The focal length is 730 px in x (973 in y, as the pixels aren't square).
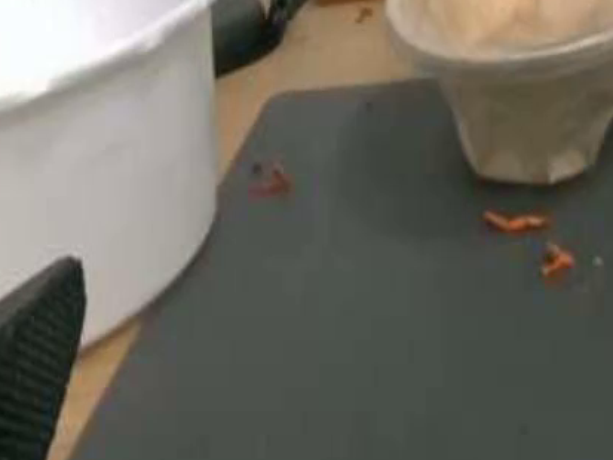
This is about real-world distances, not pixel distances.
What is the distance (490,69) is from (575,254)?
0.227ft

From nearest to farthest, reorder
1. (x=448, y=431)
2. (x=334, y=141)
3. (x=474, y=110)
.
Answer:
(x=448, y=431) < (x=474, y=110) < (x=334, y=141)

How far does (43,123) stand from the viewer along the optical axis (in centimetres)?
25.0

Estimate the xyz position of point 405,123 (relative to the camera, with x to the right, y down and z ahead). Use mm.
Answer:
(59, -47, 423)

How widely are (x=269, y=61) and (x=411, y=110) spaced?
16.7cm

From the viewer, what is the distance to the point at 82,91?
10.00 inches

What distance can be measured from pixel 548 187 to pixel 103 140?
0.201 m

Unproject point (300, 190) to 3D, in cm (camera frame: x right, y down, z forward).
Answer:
(-0.3, -1.6, 37.8)

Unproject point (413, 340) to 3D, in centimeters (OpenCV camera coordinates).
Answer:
(4.0, 3.1, 27.1)

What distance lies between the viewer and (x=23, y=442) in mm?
99

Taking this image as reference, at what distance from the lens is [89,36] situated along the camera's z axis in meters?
0.425

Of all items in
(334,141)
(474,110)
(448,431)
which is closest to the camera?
(448,431)

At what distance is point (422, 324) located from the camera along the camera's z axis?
278mm

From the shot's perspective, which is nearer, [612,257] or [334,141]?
[612,257]

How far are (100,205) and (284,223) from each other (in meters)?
0.102

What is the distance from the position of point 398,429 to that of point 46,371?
15.1 centimetres

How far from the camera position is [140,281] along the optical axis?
1.017 feet

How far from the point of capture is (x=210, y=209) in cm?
35.7

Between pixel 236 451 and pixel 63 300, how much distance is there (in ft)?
0.456

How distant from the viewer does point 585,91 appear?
29.3 cm

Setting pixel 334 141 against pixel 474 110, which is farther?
pixel 334 141

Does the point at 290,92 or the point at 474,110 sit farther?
the point at 290,92

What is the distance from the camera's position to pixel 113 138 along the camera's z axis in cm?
27.3
